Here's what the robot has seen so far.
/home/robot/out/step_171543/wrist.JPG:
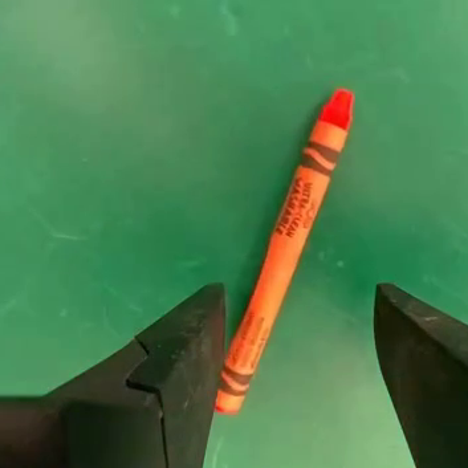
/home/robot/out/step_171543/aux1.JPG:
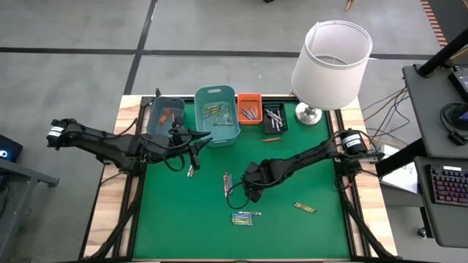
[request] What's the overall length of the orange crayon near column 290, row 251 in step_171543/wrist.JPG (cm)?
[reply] 8.8 cm
